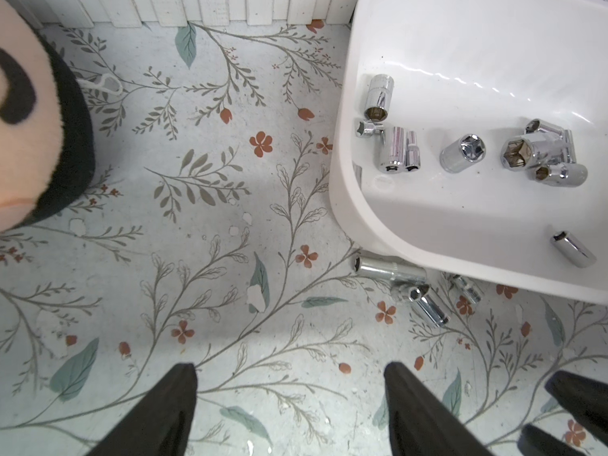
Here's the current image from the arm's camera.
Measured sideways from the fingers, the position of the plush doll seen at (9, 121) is 11 cm left.
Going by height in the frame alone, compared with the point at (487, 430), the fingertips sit higher.
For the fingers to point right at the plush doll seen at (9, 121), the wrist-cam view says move up.
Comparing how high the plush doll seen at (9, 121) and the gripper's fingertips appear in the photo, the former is higher.
